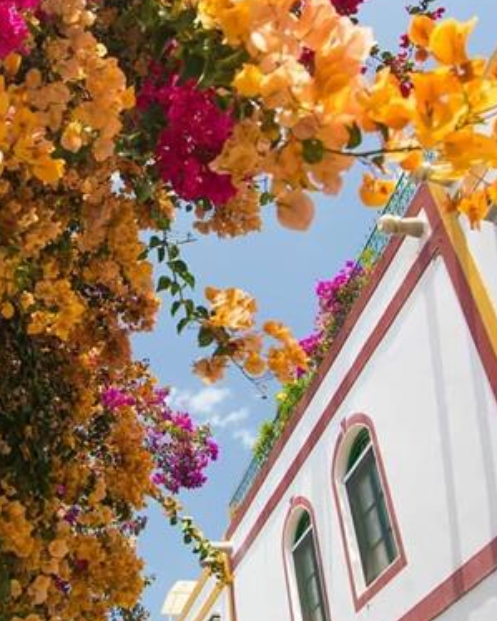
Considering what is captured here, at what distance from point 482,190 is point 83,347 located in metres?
1.66

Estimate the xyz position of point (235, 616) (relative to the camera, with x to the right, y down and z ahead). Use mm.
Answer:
(-168, 4134, 10182)

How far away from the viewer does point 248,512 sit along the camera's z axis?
1015 centimetres

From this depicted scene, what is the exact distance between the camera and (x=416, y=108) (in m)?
1.14

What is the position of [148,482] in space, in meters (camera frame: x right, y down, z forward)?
(-0.38, 0.66, 2.89)

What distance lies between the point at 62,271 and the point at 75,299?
1.09 feet

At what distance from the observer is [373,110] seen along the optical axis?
1.15 meters

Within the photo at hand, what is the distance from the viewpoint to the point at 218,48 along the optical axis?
1.34 meters

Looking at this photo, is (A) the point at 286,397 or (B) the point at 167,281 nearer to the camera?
(B) the point at 167,281

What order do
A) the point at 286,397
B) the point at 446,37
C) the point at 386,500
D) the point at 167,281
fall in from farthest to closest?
the point at 286,397
the point at 386,500
the point at 167,281
the point at 446,37

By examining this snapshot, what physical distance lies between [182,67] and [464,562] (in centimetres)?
475

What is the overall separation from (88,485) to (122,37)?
1.51m

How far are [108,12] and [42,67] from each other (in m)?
0.44

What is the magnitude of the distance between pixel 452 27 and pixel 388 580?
19.2 feet

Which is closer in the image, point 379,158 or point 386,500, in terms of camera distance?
point 379,158

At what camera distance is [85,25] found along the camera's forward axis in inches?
71.2

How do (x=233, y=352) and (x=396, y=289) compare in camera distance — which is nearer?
(x=233, y=352)

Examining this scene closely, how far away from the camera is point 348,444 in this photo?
24.5 feet

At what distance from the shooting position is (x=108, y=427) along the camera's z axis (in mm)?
3023

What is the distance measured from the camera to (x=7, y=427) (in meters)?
2.29

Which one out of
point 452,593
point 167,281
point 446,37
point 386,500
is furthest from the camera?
point 386,500

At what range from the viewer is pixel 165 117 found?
73.5 inches

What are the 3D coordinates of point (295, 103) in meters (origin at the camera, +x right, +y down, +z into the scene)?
(0.06, -0.29, 1.18)
